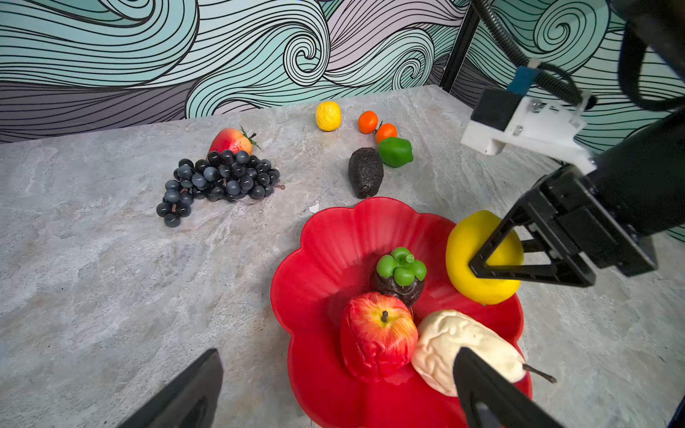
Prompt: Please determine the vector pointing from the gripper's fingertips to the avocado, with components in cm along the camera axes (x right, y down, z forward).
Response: 4.3, -12.0, 27.7

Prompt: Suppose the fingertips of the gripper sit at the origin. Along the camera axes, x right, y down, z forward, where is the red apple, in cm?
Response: 3.4, 3.6, 10.2

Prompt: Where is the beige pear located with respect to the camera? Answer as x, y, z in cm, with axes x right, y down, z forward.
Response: 9.2, 9.7, 20.6

